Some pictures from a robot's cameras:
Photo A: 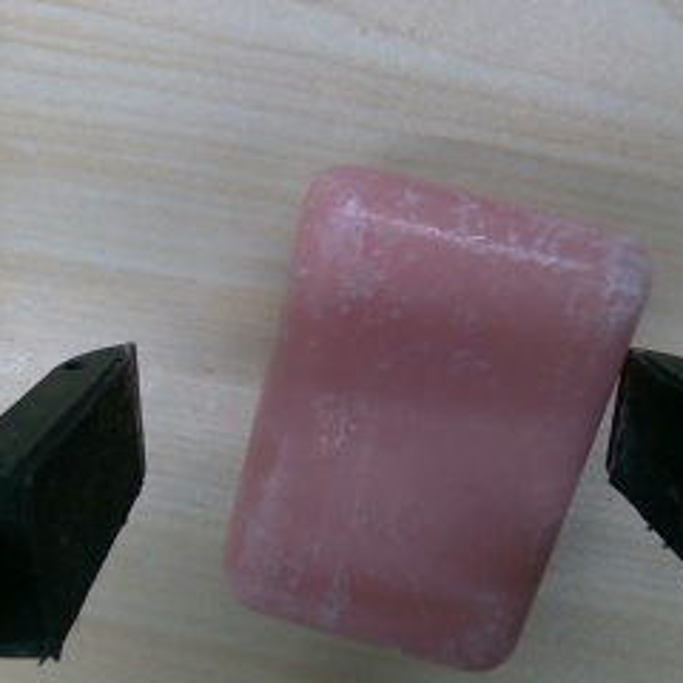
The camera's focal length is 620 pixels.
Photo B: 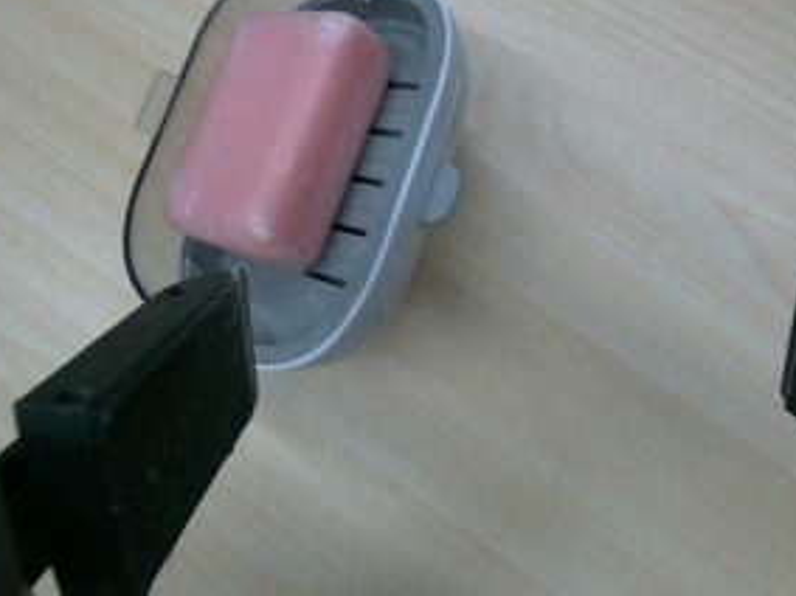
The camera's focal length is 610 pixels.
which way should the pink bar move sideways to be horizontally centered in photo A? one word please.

left

